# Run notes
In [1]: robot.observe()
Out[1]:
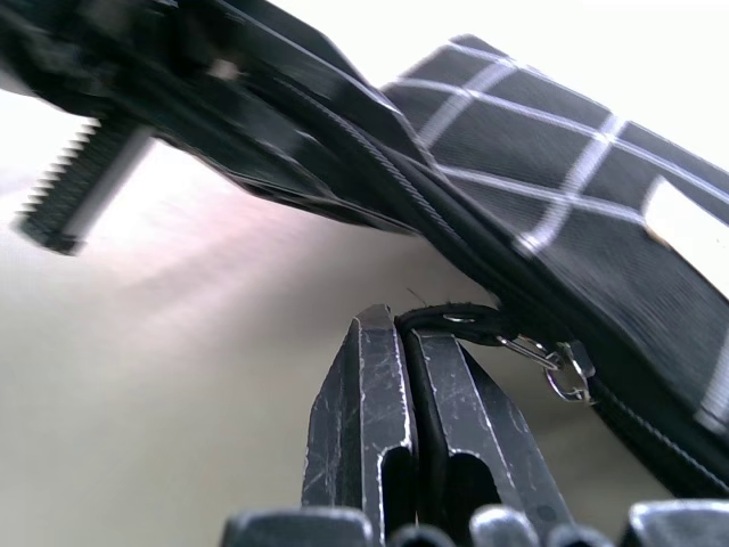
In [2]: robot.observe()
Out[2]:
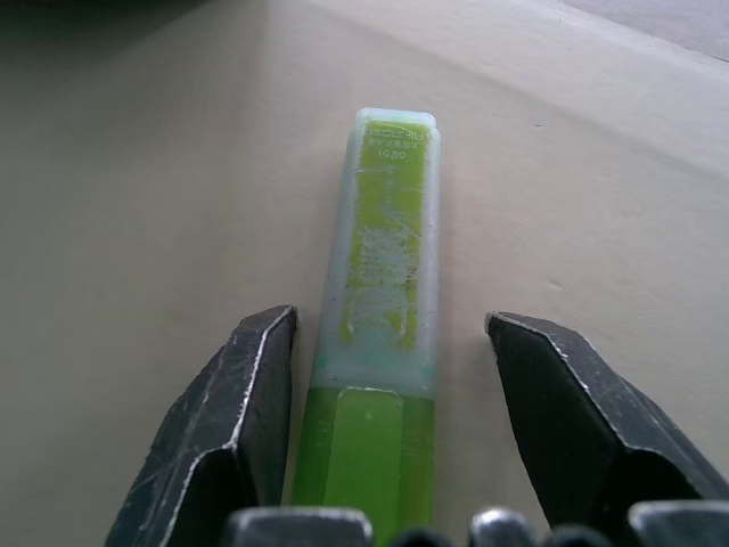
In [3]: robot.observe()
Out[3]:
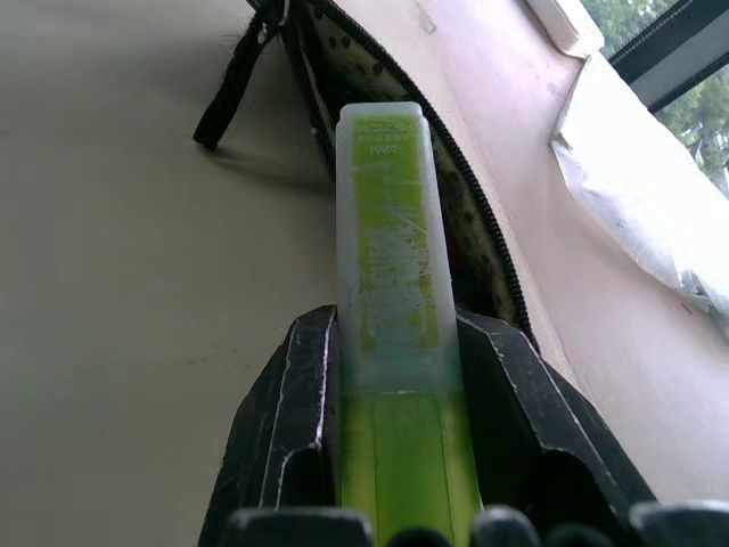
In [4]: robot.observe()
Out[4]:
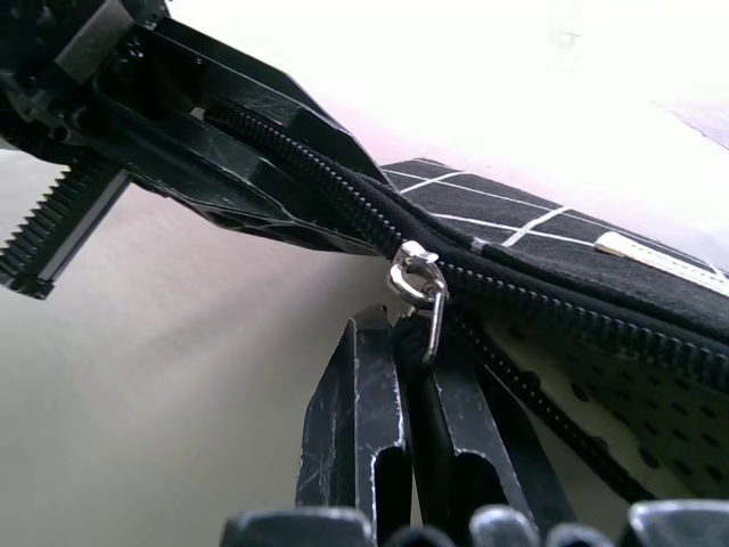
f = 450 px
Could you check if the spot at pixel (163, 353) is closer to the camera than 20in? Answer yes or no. yes
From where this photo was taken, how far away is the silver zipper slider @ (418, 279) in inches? 2.9
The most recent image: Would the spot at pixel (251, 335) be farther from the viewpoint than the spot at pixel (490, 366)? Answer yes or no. yes
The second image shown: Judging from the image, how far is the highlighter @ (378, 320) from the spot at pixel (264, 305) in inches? 1.2
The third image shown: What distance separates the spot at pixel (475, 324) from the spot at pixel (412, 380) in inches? 0.6
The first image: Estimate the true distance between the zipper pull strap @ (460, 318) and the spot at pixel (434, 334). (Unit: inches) 0.4
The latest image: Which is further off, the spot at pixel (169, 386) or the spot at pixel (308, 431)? spot at pixel (169, 386)
